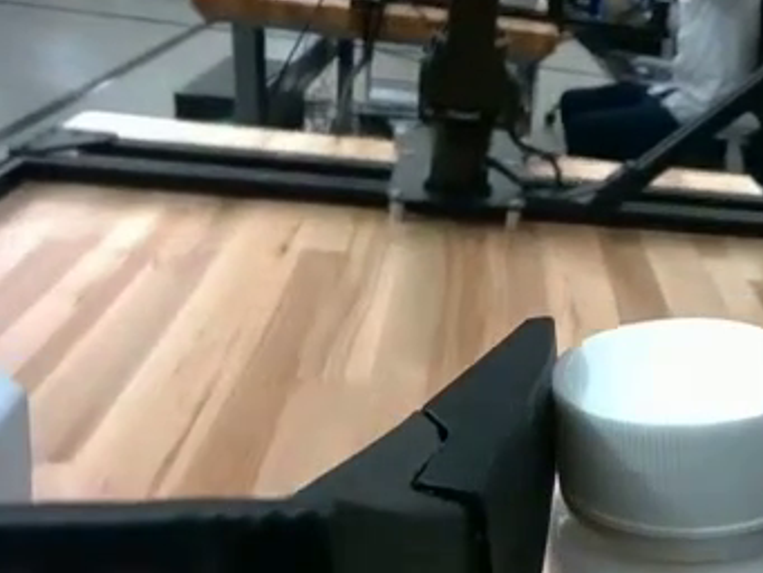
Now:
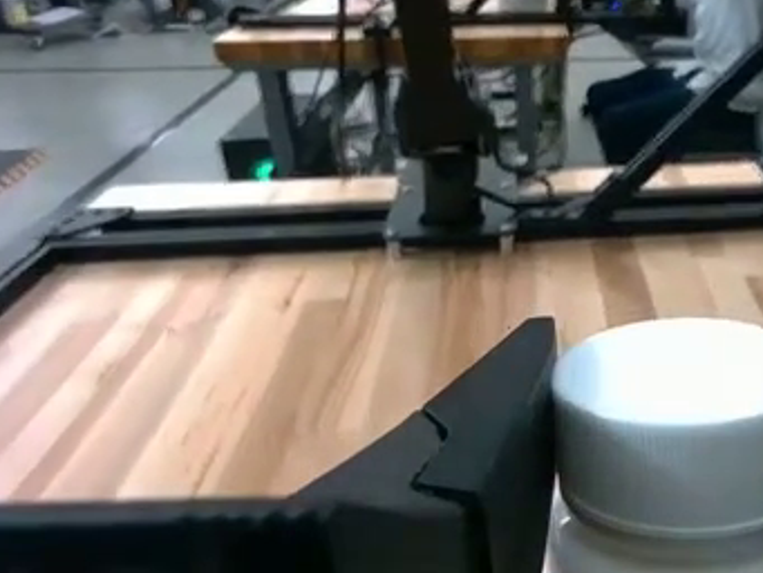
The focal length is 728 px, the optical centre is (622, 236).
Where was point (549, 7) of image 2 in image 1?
[540, 6]
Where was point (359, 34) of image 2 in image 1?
[346, 3]
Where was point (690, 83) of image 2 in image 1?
[665, 102]
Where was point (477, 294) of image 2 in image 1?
[483, 265]
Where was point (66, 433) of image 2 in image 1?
[44, 350]
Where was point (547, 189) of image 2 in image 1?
[555, 172]
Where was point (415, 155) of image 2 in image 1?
[429, 118]
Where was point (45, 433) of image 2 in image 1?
[20, 347]
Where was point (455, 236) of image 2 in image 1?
[461, 204]
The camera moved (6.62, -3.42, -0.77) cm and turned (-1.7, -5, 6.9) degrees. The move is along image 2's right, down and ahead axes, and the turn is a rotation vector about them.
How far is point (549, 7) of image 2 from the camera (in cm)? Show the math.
In image 1: (540, 6)
Lens distortion: small
Corrected for the turn = (540, 6) rotated by (1.7, 5, -6.9) degrees = (575, -8)
Disparity in x = 575 − 549 = 26 px
Pixels from centre = 575 − 622 = -47 px
Depth = (focal length × move right − pixels from centre × move ahead) / disparity = (728 × 6.62 − (-47) × (-0.77)) / 26 = (4819.36 − 36.19) / 26 = 4783.17 / 26 = 184.0 cm
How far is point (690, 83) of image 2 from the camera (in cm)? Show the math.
In image 1: (665, 102)
Lens distortion: small
Corrected for the turn = (665, 102) rotated by (1.7, 5, -6.9) degrees = (712, 70)
Disparity in x = 712 − 690 = 22 px
Pixels from centre = 712 − 622 = 90 px
Depth = (focal length × move right − pixels from centre × move ahead) / disparity = (728 × 6.62 − 90 × (-0.77)) / 22 = (4819.36 − (-69.3)) / 22 = 4888.66 / 22 = 222.2 cm
